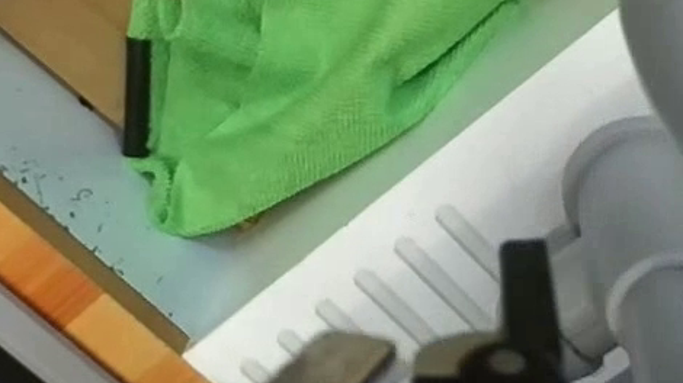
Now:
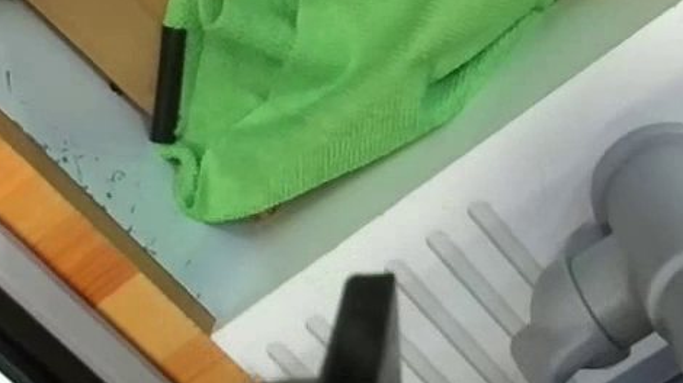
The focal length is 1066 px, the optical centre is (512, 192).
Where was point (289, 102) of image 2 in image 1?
[260, 109]
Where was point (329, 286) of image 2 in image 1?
[301, 299]
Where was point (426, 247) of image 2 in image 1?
[394, 254]
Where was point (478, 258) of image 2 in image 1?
[448, 264]
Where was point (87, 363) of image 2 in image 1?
out of view
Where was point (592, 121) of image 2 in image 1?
[558, 118]
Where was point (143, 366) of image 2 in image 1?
out of view
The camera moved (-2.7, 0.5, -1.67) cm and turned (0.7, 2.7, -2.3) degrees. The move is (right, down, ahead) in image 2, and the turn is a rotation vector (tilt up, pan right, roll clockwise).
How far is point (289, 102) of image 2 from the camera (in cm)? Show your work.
Same point in image 1: (260, 109)
Lens distortion: small
With the camera's turn undone = (260, 109) rotated by (-0.7, -2.7, 2.3) degrees = (210, 110)
Shift in x = 210 − 289 = -79 px
Pixels from centre = 210 − 512 = -302 px
Depth = (focal length × move right − pixels from centre × move ahead) / shift = (1066 × (-2.7) − (-302) × (-1.67)) / (-79) = (-2878.2 − 504.34) / (-79) = -3382.54 / (-79) = 42.8 cm
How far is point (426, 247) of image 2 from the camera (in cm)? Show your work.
Same point in image 1: (394, 254)
Lens distortion: small
With the camera's turn undone = (394, 254) rotated by (-0.7, -2.7, 2.3) degrees = (340, 262)
Shift in x = 340 − 426 = -86 px
Pixels from centre = 340 − 512 = -172 px
Depth = (focal length × move right − pixels from centre × move ahead) / shift = (1066 × (-2.7) − (-172) × (-1.67)) / (-86) = (-2878.2 − 287.24) / (-86) = -3165.44 / (-86) = 36.8 cm
